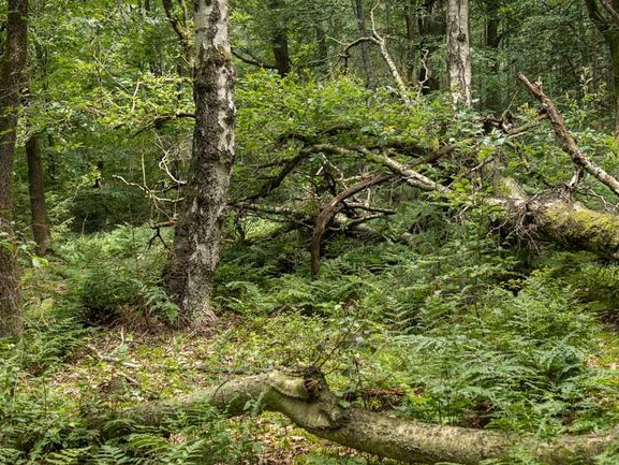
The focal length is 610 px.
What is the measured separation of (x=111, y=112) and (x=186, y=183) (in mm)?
1957

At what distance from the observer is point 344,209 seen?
11.2 meters

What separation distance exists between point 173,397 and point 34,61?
27.2ft

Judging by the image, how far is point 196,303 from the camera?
9.02 meters

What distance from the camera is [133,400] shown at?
5385 mm

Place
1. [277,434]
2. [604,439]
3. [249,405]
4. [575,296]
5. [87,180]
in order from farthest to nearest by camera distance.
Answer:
[87,180], [575,296], [277,434], [249,405], [604,439]

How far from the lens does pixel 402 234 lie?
9.91m

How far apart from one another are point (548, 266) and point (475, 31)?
99.5 ft

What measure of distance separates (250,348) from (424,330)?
1861 mm

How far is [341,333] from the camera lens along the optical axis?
4.64 metres

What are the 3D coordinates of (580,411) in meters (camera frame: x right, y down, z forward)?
(1.83, 1.21, 4.12)

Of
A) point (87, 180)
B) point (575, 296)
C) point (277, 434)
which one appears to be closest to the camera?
point (277, 434)

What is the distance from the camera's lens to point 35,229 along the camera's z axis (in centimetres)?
1650

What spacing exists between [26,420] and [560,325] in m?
4.76

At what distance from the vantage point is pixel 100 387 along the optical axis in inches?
247

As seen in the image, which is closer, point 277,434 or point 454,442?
point 454,442

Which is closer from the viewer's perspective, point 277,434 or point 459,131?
point 277,434

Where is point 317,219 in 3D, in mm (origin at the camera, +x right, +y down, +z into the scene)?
(129, -220, 10515)

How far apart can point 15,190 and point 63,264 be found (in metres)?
7.31

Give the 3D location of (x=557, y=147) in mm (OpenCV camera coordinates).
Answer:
(3381, -1156, 8354)

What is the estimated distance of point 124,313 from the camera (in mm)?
9017

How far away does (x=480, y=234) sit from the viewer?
796 cm

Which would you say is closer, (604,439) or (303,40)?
(604,439)
